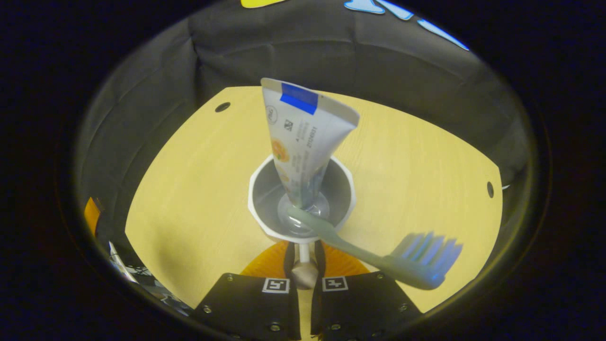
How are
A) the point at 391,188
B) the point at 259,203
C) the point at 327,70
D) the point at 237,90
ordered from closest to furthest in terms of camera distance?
the point at 259,203
the point at 391,188
the point at 327,70
the point at 237,90

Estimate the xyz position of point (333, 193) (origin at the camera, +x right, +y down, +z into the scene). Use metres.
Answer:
(0.028, 0.021, 0.144)

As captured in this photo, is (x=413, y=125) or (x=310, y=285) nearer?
(x=310, y=285)

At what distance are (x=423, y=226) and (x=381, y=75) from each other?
432 millimetres

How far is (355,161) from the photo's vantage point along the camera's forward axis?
0.26 meters

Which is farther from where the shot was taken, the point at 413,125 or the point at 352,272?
the point at 413,125

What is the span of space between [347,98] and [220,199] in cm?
41.9

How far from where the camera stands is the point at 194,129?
0.35 metres

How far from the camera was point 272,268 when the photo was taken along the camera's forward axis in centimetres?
8.1

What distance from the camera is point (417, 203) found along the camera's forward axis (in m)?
0.21

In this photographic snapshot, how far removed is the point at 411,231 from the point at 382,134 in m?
0.23

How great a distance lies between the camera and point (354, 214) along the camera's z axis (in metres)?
0.21

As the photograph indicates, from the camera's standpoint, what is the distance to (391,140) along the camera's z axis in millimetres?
282

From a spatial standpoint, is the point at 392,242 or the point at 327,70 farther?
the point at 327,70

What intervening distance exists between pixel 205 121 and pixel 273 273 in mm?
479

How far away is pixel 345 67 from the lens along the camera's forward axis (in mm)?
331

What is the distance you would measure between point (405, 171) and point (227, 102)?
54.6 cm

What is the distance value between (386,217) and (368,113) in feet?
0.92

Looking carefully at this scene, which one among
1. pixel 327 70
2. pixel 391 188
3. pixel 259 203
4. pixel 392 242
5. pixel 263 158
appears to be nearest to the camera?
pixel 259 203

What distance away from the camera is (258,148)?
0.29 metres

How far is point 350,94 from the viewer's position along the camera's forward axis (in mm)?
417

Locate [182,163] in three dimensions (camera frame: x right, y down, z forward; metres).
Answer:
(-0.310, -0.033, 0.296)

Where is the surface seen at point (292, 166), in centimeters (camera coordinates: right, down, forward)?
(-0.7, -0.5, 8.4)
